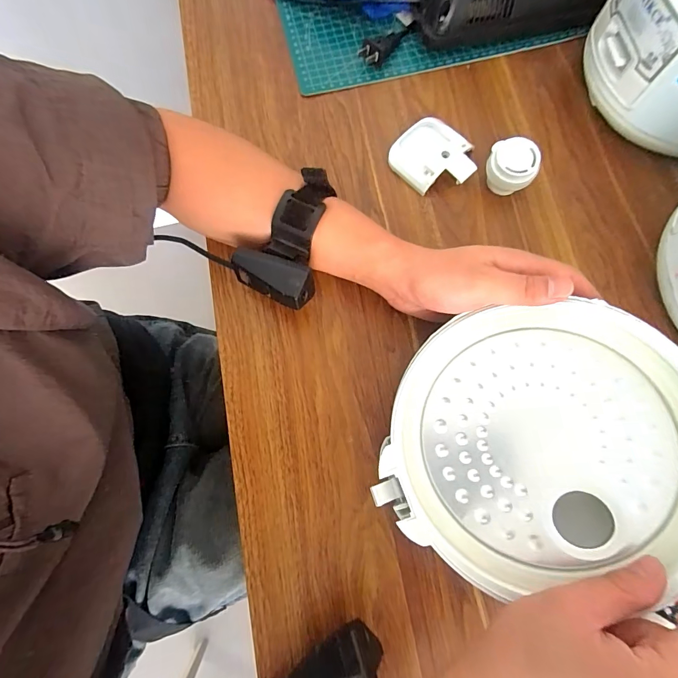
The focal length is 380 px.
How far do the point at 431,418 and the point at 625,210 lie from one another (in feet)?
0.968

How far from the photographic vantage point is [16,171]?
0.206 meters

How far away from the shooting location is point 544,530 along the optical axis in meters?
0.251

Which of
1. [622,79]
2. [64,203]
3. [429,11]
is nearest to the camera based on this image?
[64,203]

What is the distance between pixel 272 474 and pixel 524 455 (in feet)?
0.639

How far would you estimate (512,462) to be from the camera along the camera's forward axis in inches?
10.53

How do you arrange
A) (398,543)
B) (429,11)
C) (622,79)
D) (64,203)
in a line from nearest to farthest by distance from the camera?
(64,203), (398,543), (622,79), (429,11)

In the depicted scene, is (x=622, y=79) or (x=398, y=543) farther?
(x=622, y=79)

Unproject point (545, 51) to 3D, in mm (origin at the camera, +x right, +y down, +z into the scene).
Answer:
(226, -314, 416)

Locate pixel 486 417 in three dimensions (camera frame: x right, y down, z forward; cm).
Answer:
(10.9, 5.8, 28.1)

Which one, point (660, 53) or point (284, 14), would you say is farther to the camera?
point (284, 14)

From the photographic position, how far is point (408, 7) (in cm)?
40.6

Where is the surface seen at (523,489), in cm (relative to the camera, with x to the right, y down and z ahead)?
(12.6, 10.3, 26.0)

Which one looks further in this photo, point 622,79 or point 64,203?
point 622,79

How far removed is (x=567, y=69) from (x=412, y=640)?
1.864ft

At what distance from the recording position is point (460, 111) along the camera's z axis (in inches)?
15.83

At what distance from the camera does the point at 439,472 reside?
281 millimetres

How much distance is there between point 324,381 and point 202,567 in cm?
21.5

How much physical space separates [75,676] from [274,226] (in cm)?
30.9

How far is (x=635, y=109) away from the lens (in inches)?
13.46

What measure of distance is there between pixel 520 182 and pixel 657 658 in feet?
1.118

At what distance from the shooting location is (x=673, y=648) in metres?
0.187

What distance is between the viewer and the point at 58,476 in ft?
0.828
